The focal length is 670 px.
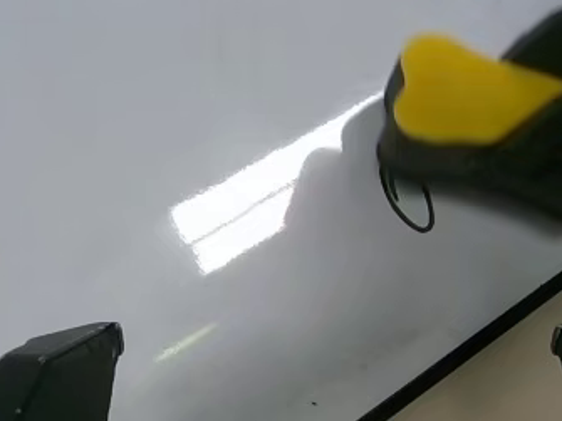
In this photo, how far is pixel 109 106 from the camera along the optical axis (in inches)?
7.48

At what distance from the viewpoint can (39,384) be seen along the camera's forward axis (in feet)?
0.233

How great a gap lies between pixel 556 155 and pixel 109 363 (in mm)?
115

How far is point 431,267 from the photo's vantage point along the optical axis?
19.7 cm

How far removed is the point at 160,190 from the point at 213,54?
4.6 cm

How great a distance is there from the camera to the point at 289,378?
17.6 centimetres

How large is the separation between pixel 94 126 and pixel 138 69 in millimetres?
22

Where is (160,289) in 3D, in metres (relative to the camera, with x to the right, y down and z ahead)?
(-0.032, 0.021, 0.175)

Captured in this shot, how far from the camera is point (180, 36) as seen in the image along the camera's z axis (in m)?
0.202

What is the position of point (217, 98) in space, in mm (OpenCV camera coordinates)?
(-19, -33, 201)

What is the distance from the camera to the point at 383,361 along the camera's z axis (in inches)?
7.28

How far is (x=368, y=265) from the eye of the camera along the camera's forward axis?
0.633 ft

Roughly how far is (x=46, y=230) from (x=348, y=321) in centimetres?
8.5

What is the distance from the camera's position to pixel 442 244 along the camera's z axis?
20.0cm

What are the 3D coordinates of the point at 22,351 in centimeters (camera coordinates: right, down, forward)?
(-3.3, 1.8, 8.2)

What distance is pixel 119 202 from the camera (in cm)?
18.2

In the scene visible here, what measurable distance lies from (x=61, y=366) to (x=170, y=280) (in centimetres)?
10.0
